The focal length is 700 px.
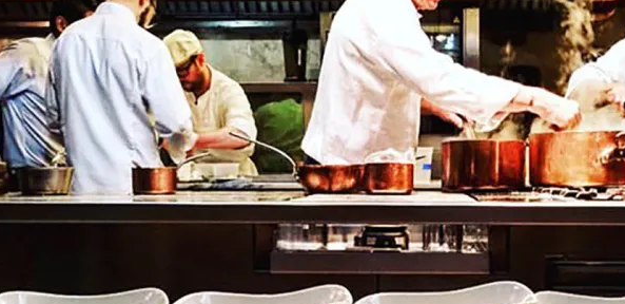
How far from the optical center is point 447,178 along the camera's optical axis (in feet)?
5.36

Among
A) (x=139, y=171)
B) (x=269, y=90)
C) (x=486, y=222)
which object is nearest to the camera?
(x=486, y=222)

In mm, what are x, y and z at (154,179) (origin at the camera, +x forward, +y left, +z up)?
(1683, 367, -65)

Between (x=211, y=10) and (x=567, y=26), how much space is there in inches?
79.3

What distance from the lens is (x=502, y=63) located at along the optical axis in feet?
12.9

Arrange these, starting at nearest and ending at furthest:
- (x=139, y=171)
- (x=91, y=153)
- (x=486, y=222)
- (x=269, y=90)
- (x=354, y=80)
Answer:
(x=486, y=222) → (x=139, y=171) → (x=354, y=80) → (x=91, y=153) → (x=269, y=90)

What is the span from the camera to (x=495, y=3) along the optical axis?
3.43 m

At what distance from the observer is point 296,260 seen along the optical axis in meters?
1.37

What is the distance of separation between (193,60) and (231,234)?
2.18m

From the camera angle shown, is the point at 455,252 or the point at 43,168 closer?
the point at 455,252

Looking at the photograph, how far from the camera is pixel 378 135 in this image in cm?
212

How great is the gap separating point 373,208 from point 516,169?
46 cm

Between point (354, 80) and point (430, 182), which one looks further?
point (430, 182)

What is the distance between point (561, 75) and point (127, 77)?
257 cm

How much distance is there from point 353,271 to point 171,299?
0.37 metres

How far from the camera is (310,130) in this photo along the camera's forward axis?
223 cm

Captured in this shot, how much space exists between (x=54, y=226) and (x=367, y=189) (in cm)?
64

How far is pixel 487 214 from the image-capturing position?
1274 millimetres

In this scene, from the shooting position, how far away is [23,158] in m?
3.09

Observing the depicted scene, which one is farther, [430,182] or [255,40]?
[255,40]

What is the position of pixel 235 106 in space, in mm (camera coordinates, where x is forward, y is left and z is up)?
(3462, 371, 225)

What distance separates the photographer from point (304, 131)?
3.66 meters

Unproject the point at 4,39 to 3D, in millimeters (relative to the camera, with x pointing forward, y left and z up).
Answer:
(3910, 1633, 602)
